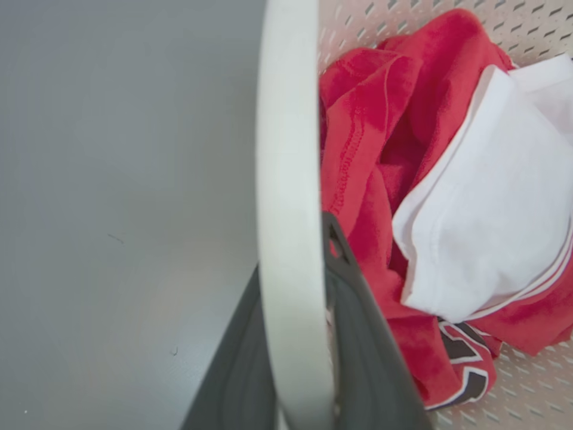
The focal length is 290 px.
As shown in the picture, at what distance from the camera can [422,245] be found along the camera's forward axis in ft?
0.413

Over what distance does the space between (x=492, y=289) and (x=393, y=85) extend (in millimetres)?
110

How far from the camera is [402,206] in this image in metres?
0.123

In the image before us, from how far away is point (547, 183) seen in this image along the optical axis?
0.139m

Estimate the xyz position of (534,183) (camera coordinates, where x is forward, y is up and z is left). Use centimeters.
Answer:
(13.6, 1.6, -12.2)

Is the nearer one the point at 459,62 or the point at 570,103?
the point at 459,62

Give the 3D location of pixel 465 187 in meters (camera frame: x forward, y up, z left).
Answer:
(0.125, 0.012, -0.079)

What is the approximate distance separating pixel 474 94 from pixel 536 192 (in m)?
0.065

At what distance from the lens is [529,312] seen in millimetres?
159

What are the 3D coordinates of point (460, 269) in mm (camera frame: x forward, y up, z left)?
(133, -25, -81)

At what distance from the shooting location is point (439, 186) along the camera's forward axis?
0.121 m

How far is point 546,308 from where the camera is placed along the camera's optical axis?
158 mm

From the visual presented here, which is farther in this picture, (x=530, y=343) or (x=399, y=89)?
(x=530, y=343)

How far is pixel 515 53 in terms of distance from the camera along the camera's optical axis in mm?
164

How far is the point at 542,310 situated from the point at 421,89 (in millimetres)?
144

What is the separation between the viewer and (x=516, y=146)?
0.128 meters

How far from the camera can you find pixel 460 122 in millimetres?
116

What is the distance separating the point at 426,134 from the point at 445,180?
0.022m

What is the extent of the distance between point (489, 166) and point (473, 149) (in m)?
0.015
